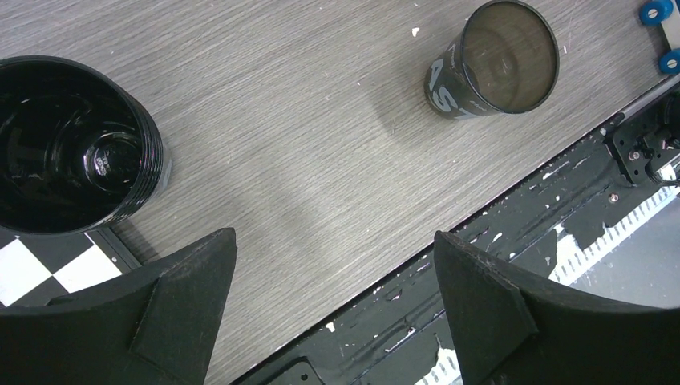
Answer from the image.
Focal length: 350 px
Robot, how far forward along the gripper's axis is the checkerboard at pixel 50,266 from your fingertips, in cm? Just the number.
4.0
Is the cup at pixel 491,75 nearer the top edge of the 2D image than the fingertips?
yes
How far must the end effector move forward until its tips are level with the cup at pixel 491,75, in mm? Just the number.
222
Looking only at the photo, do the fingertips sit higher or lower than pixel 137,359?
higher
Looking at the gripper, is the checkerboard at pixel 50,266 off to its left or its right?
left
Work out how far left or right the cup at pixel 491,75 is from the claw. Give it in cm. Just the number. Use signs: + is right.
15.1
